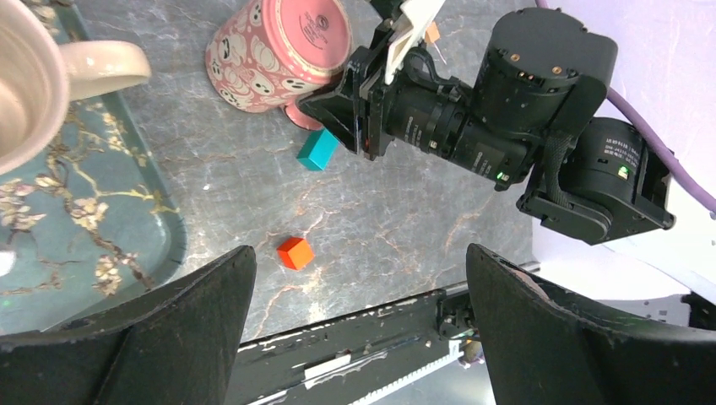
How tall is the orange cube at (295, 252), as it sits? 2.4 cm
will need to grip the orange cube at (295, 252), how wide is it 3.2 cm
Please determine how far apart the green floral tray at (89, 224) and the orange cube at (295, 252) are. 18.1 cm
